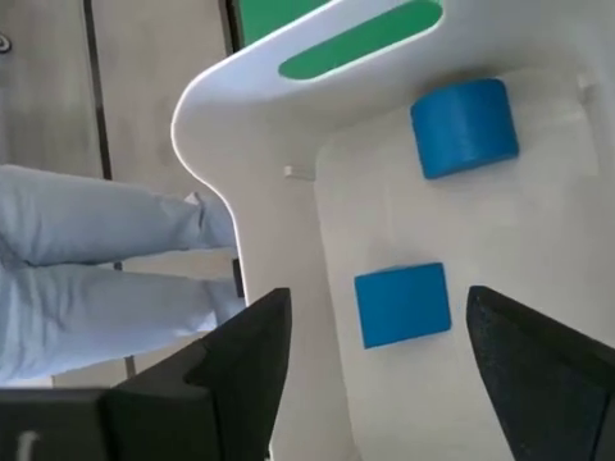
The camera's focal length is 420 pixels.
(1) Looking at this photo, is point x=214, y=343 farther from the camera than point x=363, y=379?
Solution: No
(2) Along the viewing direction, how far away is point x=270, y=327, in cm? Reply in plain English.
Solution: Depth: 8.3 cm.
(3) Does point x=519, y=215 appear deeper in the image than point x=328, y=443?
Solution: No
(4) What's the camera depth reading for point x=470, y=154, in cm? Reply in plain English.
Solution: I'd say 15.0 cm.
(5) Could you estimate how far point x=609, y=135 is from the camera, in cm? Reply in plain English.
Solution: I'd say 14.1 cm.
